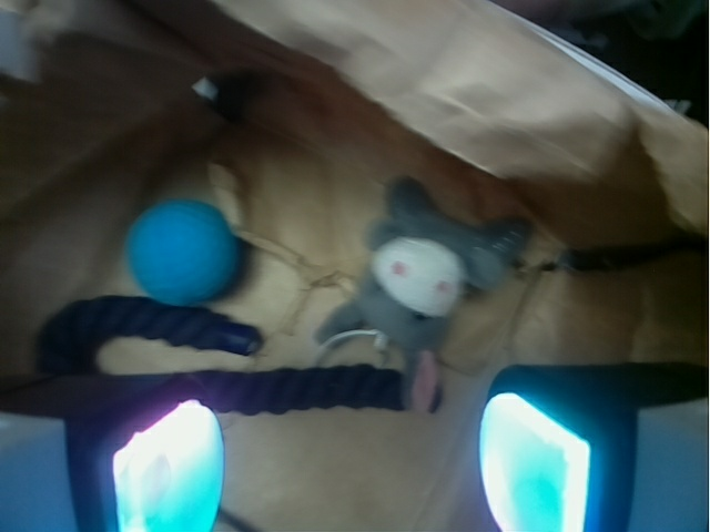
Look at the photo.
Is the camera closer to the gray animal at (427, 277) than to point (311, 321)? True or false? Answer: True
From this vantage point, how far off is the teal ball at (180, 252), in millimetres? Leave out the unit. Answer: 133
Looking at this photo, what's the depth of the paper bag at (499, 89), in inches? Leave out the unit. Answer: 2.5
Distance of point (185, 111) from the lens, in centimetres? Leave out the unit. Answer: 15.1
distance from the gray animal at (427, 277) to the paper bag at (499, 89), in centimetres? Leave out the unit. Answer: 6.4
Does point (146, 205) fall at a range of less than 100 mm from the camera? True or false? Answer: False
